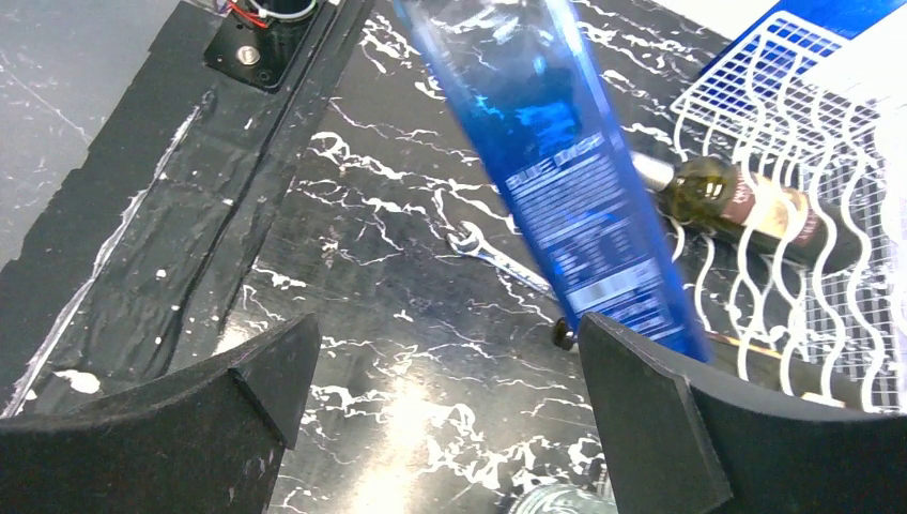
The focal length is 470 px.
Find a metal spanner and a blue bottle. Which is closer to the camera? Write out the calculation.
Metal spanner: pixel (467, 243), depth ≈ 43.6 cm
Blue bottle: pixel (502, 47), depth ≈ 18.1 cm
Depths: 18.1 < 43.6
Closer to the camera: blue bottle
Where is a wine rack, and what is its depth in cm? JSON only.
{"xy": [792, 125], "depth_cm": 59.8}
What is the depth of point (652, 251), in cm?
21.2
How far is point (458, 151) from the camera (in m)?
0.46
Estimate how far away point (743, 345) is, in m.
0.37
